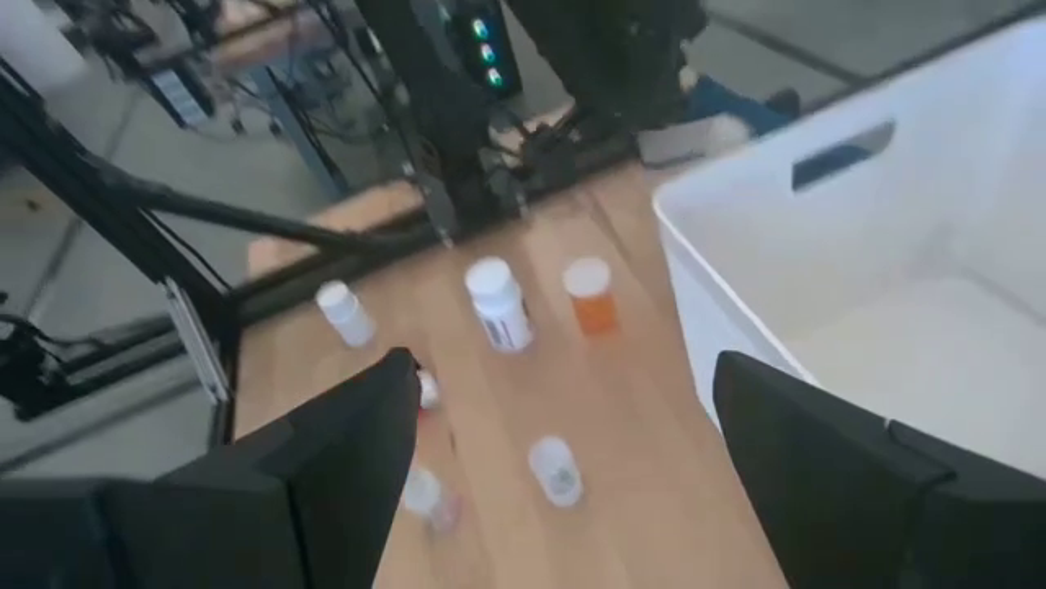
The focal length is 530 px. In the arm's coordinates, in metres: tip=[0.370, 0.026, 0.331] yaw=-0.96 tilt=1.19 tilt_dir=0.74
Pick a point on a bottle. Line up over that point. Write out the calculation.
Bottle: pixel (496, 292)
Spot straight below the gripper: below the image
Error right in the image ≈ -0.110 m
Error up in the image ≈ 0.294 m
Image right, in the arm's axes = (cos(yaw), sin(yaw)) = (cos(-0.96), sin(-0.96)) = (0.574, -0.819)
Image up, in the arm's axes = (-sin(yaw), cos(yaw)) = (0.819, 0.574)
Move = error right · image right + error up · image up = -0.110 · (0.574, -0.819) + 0.294 · (0.819, 0.574) = (0.178, 0.259) m
New position = tip + move = (0.370, 0.026) + (0.178, 0.259) = (0.548, 0.285) m
Length of the move = √(0.178² + 0.259²) = 0.314 m
Lined up before moving (within 0.02 m)? 0.314 ≥ 0.02, so no
